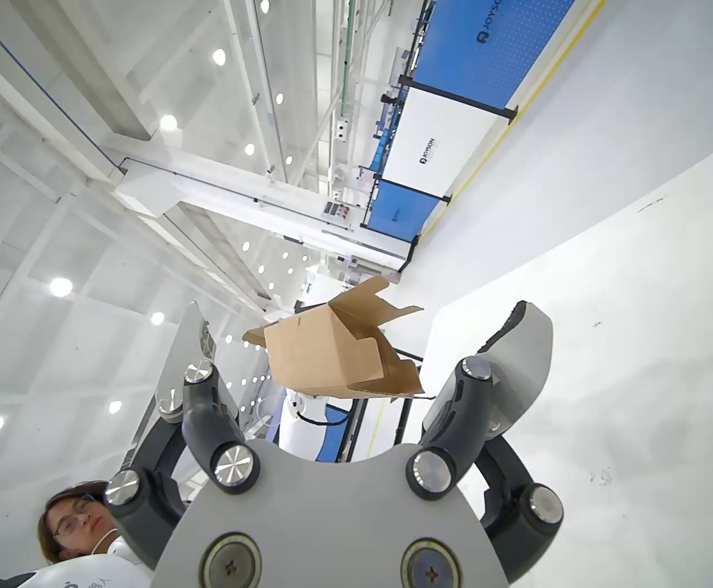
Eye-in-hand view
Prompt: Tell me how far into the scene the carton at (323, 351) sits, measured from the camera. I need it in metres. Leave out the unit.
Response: 0.26

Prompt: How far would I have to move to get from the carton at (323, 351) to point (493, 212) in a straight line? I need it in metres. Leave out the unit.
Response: 2.40

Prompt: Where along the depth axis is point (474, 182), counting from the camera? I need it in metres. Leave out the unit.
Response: 2.88

